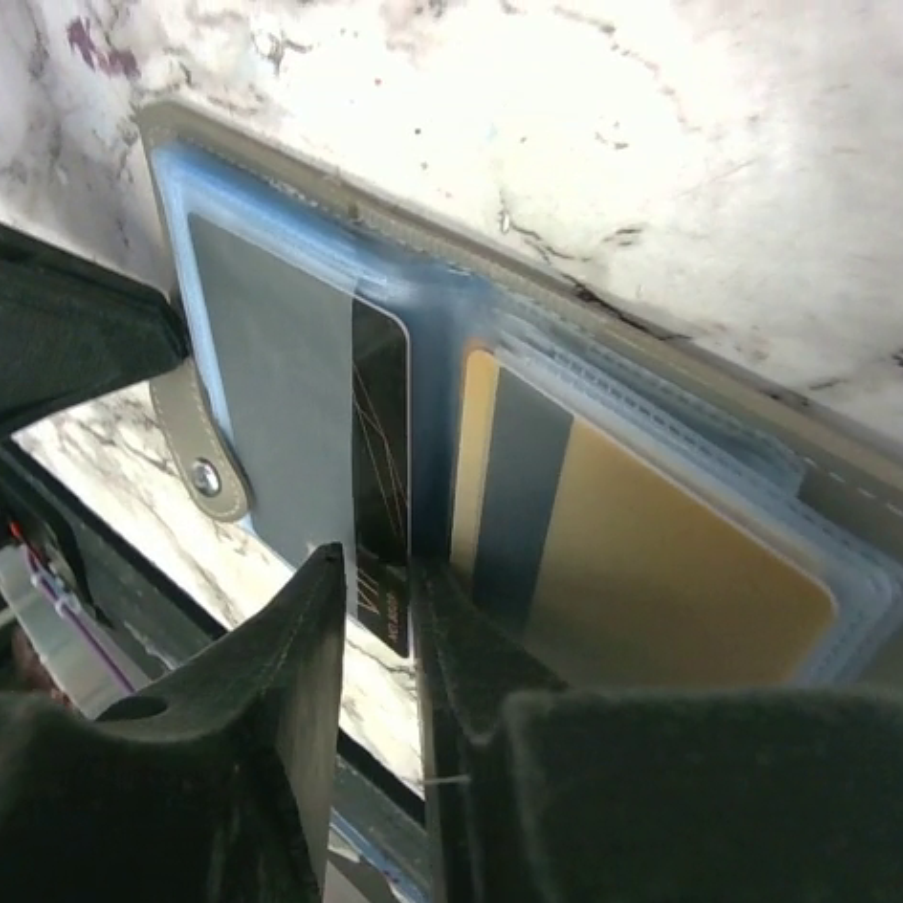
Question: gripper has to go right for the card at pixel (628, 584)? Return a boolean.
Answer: true

